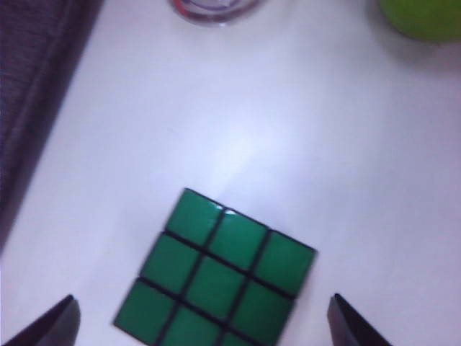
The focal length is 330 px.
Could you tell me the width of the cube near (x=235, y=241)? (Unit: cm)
1.7 cm.
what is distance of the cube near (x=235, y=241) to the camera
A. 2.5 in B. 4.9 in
B
